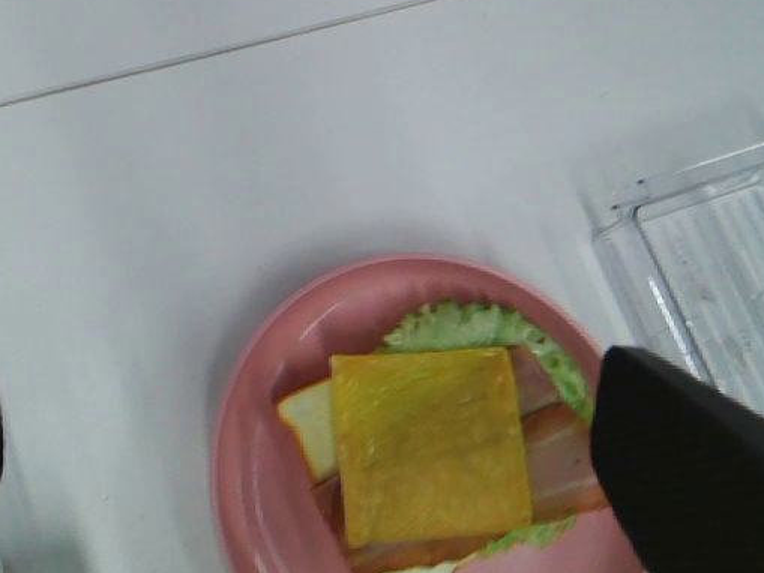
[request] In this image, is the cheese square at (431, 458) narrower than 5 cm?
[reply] nope
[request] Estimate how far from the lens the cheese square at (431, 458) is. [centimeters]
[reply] Roughly 33.7 cm.
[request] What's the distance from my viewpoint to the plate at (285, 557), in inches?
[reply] About 13.6 in from the camera.
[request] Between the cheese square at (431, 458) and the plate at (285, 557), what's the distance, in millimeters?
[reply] Straight line: 83 mm.
